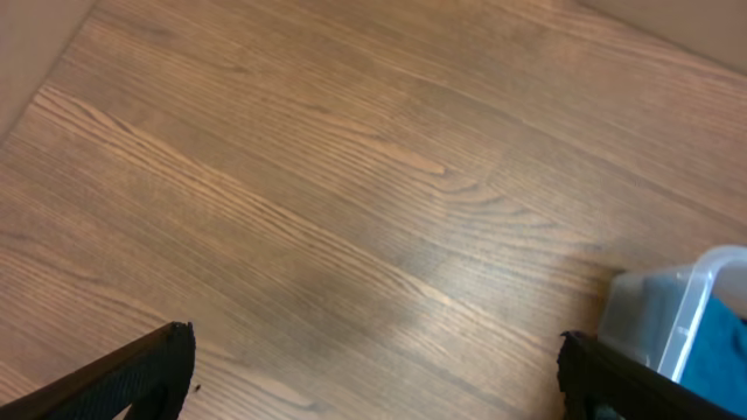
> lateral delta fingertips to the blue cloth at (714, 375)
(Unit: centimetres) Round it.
32 centimetres right
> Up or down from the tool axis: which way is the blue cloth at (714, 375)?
down
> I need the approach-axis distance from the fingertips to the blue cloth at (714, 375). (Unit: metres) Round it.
0.18 metres
